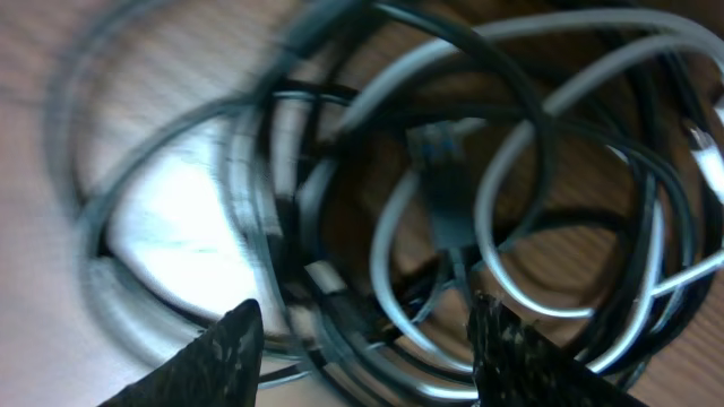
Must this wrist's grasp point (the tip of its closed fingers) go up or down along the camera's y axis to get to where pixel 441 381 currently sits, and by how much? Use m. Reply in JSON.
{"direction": "down", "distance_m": 0.037}

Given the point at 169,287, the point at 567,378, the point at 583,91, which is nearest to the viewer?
the point at 567,378

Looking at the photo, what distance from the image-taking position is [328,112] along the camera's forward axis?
4.56 inches

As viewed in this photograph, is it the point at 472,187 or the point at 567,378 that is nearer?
the point at 567,378

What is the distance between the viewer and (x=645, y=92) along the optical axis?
0.374 ft

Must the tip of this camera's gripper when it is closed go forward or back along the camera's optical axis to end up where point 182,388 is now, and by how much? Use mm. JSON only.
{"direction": "back", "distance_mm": 33}

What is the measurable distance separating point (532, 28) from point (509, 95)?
0.77 inches

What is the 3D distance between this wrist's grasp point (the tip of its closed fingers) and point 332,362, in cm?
5.5

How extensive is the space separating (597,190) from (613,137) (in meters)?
0.021

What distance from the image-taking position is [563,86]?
11.1 centimetres

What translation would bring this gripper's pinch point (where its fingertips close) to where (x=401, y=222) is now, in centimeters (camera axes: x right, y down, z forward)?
(1.5, -2.8, 3.3)

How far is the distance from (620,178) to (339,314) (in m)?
0.108

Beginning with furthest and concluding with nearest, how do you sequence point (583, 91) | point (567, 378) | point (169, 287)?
point (169, 287) → point (583, 91) → point (567, 378)

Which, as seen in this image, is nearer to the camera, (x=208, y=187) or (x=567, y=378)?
(x=567, y=378)

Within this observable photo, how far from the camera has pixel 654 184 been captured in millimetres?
121

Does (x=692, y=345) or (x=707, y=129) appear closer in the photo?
(x=707, y=129)

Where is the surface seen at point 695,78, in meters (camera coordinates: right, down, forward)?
(0.106, -0.039, 0.114)

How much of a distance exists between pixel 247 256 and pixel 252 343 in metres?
0.041

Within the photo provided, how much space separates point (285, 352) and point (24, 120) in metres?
0.118

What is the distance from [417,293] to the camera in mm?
133

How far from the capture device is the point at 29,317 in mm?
137

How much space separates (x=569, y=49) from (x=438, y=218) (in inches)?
2.57

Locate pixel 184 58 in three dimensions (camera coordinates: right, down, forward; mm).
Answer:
(-52, -43, 110)

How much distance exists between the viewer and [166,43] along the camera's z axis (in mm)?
109

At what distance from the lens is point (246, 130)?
11.7 centimetres

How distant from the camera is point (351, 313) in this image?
5.23 inches

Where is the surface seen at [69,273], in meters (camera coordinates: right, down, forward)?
(-0.105, 0.026, 0.131)
